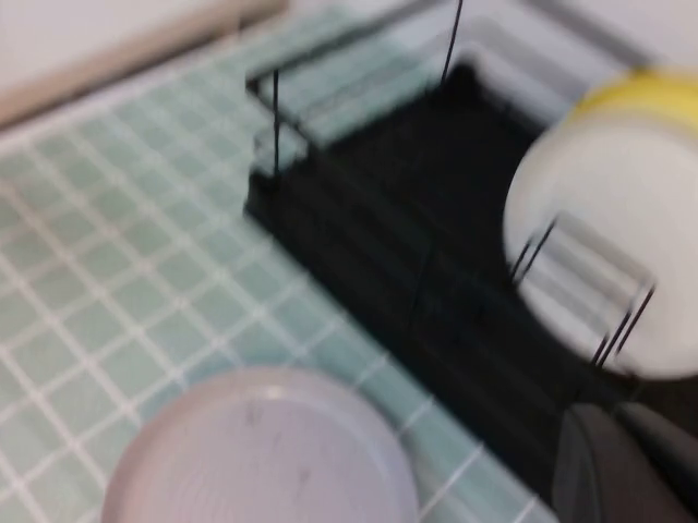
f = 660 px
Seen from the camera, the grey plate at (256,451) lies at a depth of 45.4 cm.
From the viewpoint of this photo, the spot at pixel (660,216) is 44.4 cm away.
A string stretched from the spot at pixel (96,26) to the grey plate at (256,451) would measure 50.5 cm.
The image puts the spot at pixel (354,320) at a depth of 54.8 cm.
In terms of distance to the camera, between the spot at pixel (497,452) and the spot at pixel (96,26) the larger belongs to the spot at pixel (96,26).
